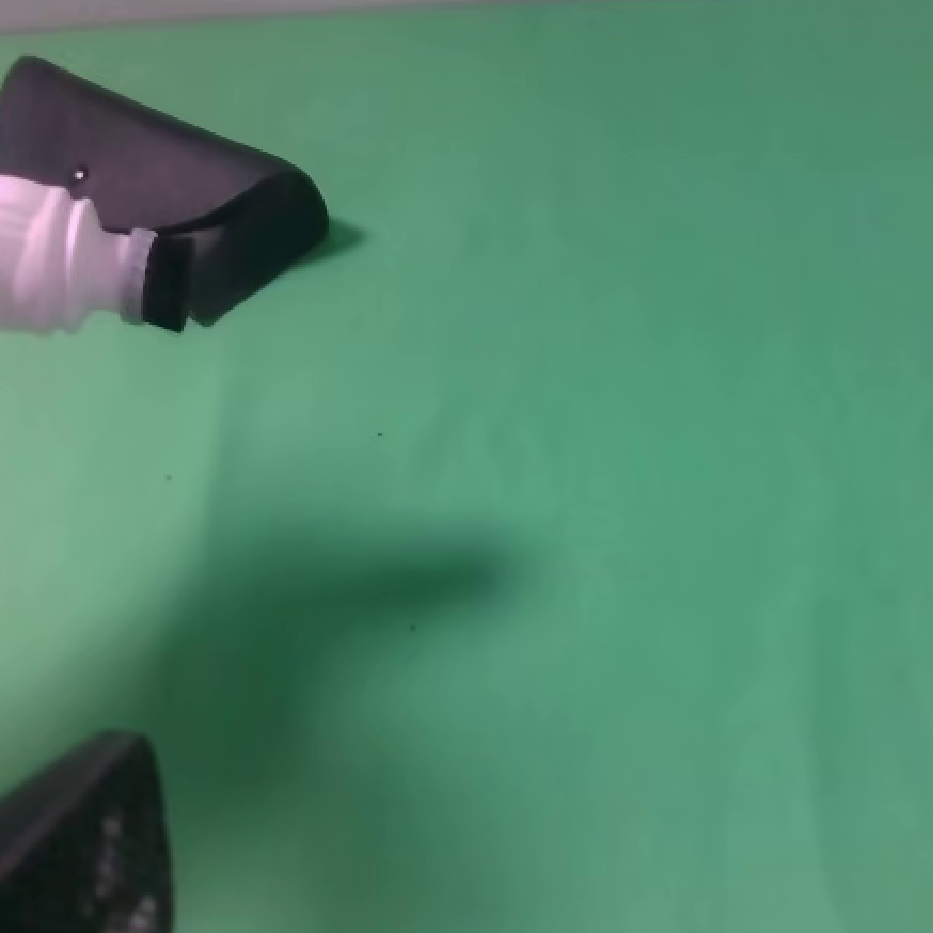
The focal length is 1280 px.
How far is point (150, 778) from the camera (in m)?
0.117
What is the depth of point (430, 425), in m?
0.482
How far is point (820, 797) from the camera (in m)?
0.369
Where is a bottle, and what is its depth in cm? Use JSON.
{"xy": [9, 280], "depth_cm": 33.2}
